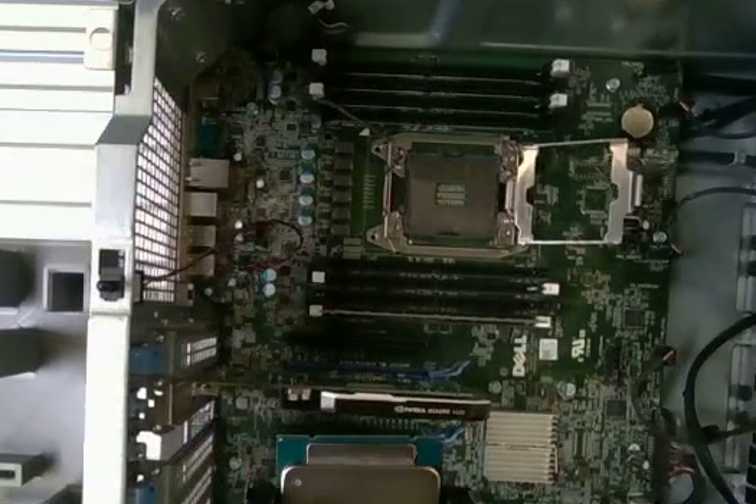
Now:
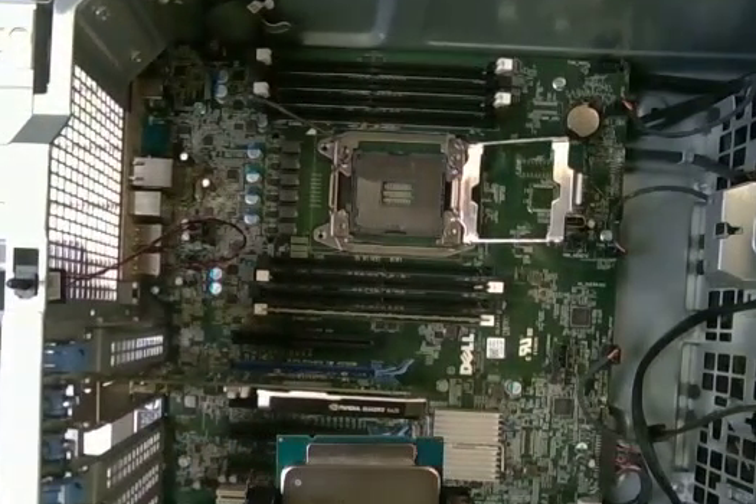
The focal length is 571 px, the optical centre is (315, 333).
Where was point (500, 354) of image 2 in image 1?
[553, 356]
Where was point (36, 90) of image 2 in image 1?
[117, 91]
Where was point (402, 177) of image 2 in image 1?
[456, 179]
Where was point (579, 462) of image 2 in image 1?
[632, 464]
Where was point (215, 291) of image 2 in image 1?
[268, 292]
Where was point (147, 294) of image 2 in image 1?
[200, 295]
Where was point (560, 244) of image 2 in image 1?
[616, 245]
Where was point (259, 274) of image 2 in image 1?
[315, 275]
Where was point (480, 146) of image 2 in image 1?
[535, 147]
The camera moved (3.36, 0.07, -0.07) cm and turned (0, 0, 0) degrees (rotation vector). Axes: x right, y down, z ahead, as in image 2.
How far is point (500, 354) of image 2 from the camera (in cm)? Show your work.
Same point in image 1: (553, 356)
Lens distortion: small
With the camera's turn undone = (553, 356) rotated by (0, 0, 0) degrees = (553, 356)
Disparity in x = 553 - 500 = 53 px
Pixels from centre = 553 - 315 = 238 px
Depth = (focal length * move right - pixels from centre * move ahead) / disparity = (571 * 3.36 - 238 * (-0.07)) / 53 = (1918.56 - (-16.66)) / 53 = 1935.22 / 53 = 36.5 cm
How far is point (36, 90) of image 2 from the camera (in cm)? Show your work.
Same point in image 1: (117, 91)
Lens distortion: small
With the camera's turn undone = (117, 91) rotated by (0, 0, 0) degrees = (117, 91)
Disparity in x = 117 - 36 = 81 px
Pixels from centre = 117 - 315 = -198 px
Depth = (focal length * move right - pixels from centre * move ahead) / disparity = (571 * 3.36 - (-198) * (-0.07)) / 81 = (1918.56 - 13.86) / 81 = 1904.7 / 81 = 23.5 cm
